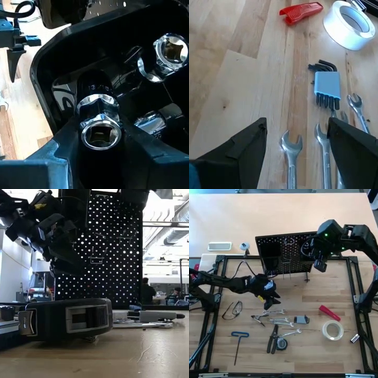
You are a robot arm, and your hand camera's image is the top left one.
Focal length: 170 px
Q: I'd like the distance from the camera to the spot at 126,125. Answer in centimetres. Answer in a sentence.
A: Relative to the camera, the spot at 126,125 sits at a depth of 9cm.
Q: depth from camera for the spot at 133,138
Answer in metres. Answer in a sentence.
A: The spot at 133,138 has a depth from the camera of 0.08m.
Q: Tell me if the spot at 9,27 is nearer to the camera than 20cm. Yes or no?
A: No
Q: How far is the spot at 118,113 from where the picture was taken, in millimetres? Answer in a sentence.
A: The spot at 118,113 is at a depth of 97mm.
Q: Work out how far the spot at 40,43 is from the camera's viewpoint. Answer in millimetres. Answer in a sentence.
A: The z-distance from the camera to the spot at 40,43 is 367mm.
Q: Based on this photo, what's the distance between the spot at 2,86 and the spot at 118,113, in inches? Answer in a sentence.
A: The distance separating the spot at 2,86 and the spot at 118,113 is roughly 18in.
